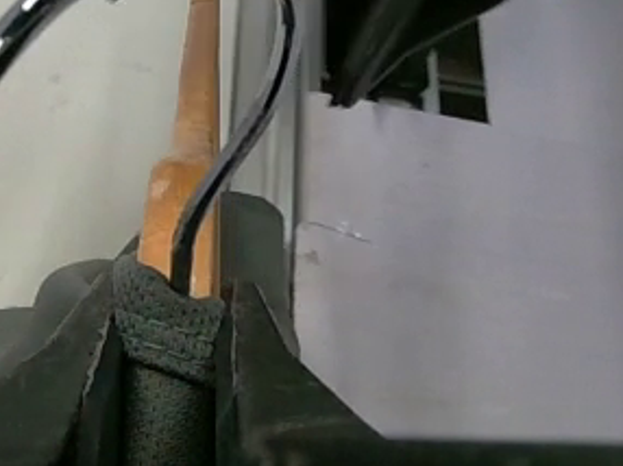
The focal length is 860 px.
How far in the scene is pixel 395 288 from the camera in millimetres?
500

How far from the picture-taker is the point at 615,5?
644 mm

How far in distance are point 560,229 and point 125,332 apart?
1.547 ft

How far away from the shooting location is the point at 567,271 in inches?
21.21

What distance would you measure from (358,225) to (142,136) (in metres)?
0.14

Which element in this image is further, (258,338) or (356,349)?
(356,349)

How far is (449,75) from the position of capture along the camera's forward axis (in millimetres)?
579

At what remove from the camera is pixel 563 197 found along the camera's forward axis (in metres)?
0.56

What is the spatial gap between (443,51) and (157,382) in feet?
1.68

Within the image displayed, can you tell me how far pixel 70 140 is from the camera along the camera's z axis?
0.48 m

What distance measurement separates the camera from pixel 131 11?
52.9cm

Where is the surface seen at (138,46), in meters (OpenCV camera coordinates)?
(-0.108, -0.116, 0.520)

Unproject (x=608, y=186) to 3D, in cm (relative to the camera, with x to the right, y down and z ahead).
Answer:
(19.0, -3.1, 57.5)

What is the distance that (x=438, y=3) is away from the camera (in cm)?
23.1

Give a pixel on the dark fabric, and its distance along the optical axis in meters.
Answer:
(170, 403), 0.105 meters

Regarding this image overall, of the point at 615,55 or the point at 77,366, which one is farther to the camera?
the point at 615,55

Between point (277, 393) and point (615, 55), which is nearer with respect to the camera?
point (277, 393)

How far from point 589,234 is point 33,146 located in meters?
0.34
